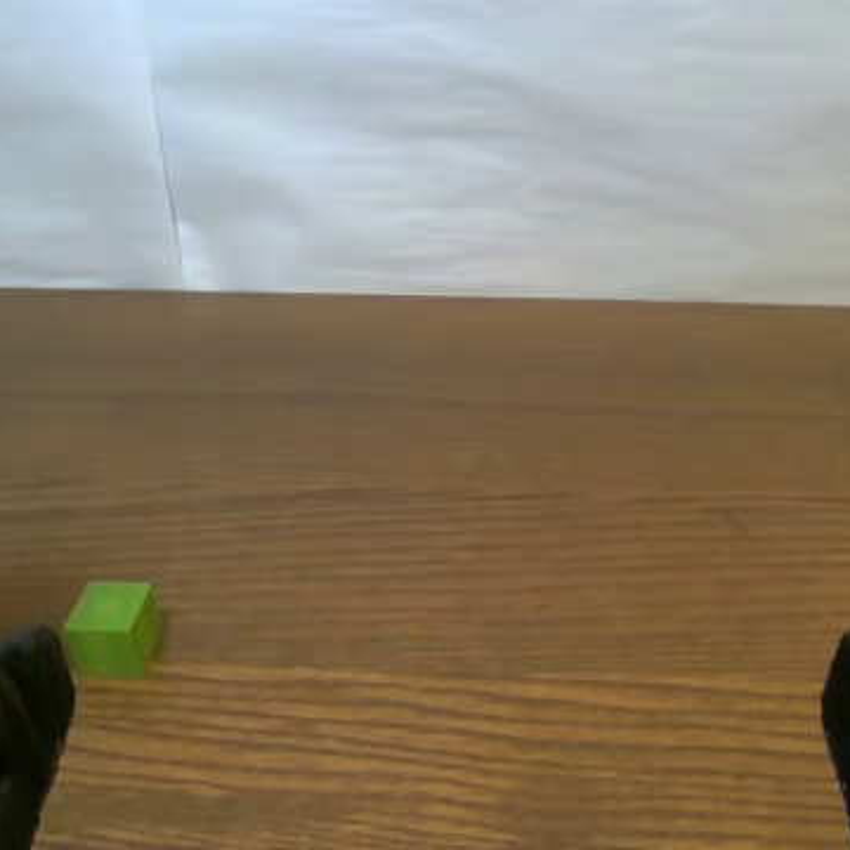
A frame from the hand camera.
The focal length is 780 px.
the green cube at (112, 629) distance to camera	30.2 centimeters
the green cube at (112, 629) left/right from fingers	left by 13.3 centimeters
